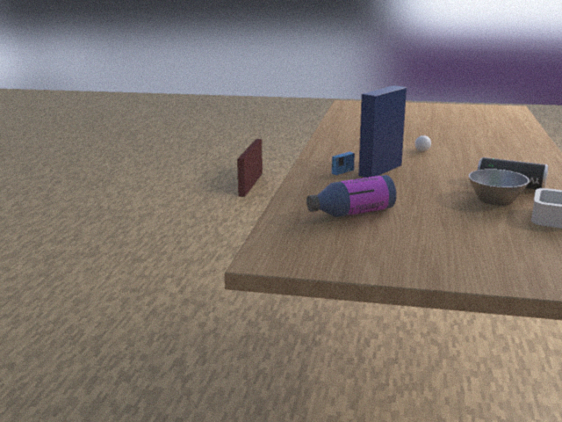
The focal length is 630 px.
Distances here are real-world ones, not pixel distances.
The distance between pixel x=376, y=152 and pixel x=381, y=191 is 0.222 m.
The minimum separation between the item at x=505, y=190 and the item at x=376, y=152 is 0.205 m.
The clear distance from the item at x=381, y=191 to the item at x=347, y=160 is 0.183 m.
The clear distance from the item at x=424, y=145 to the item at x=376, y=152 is 0.117 m.
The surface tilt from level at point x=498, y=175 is 66 degrees.
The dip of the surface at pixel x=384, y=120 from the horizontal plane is 90 degrees.
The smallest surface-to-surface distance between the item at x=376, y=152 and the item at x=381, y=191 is 0.143 m.
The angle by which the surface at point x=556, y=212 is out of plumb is 0 degrees.
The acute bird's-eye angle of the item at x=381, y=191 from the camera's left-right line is 22 degrees.
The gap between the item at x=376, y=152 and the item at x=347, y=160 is 0.031 m.
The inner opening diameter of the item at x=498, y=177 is 0.108 m.
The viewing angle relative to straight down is 69 degrees.
